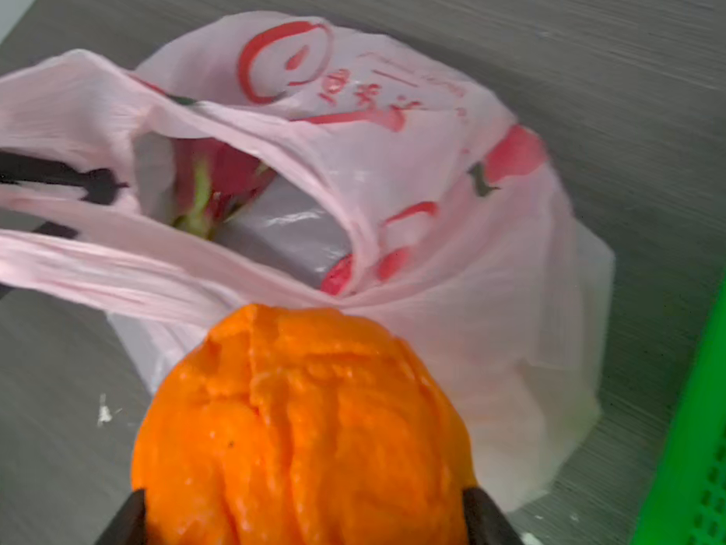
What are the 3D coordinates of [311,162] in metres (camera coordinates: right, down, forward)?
(-0.023, -0.044, 0.215)

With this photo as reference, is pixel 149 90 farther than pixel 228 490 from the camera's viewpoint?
Yes

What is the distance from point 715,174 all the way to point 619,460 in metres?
0.18

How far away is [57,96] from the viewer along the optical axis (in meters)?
0.21

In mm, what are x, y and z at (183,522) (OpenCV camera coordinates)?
(-28, 35, 81)

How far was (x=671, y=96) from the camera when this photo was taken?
373 millimetres

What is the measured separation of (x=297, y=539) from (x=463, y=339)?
147mm

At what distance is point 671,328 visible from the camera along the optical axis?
1.093 feet

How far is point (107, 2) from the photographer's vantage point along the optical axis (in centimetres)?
47.9

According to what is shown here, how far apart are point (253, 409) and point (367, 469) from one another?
20 mm

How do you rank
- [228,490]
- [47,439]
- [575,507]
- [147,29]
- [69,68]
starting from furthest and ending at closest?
[147,29] → [47,439] → [575,507] → [69,68] → [228,490]

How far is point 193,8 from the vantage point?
0.46m

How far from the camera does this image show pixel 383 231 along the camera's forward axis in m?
0.21

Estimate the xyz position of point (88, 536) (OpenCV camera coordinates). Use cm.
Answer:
(-18.3, 16.1, 34.8)

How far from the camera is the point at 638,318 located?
1.105ft

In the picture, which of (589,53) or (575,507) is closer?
(575,507)

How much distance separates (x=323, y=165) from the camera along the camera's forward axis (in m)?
0.21

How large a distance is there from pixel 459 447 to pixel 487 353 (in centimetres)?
13.2

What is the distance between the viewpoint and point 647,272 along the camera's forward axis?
1.127 ft

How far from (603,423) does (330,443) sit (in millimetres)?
284

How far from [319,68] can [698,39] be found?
0.925 ft

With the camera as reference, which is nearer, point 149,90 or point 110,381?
point 149,90

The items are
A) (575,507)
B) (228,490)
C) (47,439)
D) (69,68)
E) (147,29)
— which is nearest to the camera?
(228,490)
